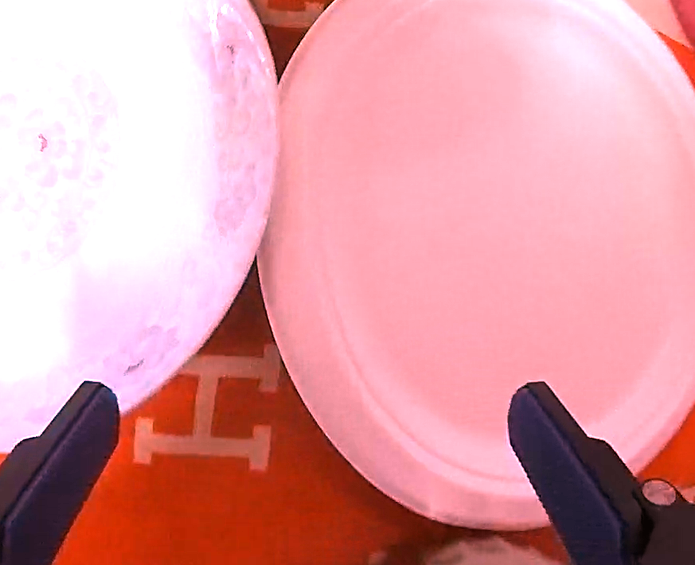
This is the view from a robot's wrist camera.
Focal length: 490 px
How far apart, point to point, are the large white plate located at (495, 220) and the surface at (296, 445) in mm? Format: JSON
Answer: {"estimate_mm": 105}
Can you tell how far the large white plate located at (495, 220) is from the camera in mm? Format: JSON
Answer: {"estimate_mm": 172}
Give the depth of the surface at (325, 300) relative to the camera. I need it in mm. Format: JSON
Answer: {"estimate_mm": 143}
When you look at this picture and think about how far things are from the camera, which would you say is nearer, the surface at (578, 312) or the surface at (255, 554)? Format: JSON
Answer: {"estimate": "surface at (255, 554)"}
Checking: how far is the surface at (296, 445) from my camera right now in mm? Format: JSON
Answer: {"estimate_mm": 157}
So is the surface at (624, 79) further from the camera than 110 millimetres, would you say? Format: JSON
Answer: {"estimate": true}
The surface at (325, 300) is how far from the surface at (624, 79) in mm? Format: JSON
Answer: {"estimate_mm": 170}
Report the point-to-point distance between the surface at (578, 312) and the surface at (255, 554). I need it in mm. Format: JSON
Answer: {"estimate_mm": 152}
